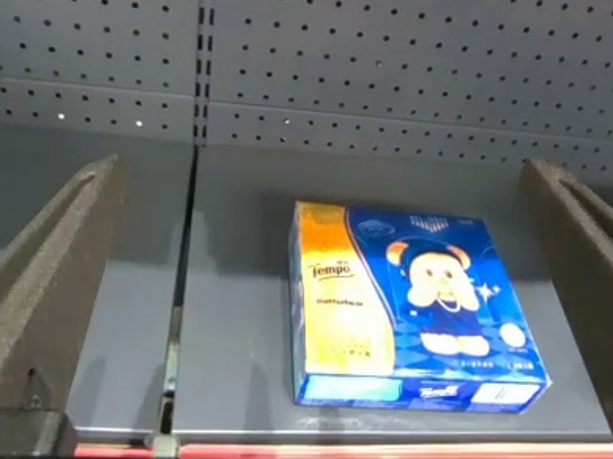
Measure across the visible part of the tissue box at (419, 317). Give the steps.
Actual size ≈ 14.5 cm
Edge pixels: (416, 407), (423, 215)
Size in pixels = √((423 - 416)² + (407 - 215)²) = 192 px
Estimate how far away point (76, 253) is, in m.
0.099
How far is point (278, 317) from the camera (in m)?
0.386
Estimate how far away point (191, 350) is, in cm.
35.7
